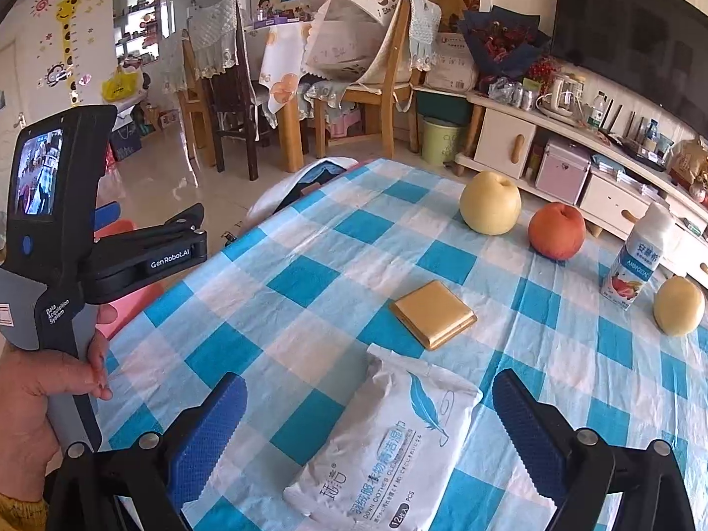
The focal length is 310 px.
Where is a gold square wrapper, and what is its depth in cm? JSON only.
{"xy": [433, 313], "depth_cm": 27.3}
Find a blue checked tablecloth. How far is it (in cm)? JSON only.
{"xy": [321, 269], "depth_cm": 31.9}
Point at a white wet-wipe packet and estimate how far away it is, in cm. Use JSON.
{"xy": [385, 462], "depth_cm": 17.2}
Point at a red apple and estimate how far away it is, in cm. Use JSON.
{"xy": [556, 232], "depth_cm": 31.7}
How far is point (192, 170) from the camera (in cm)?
158.2
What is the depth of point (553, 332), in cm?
27.1
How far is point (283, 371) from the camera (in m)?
0.24
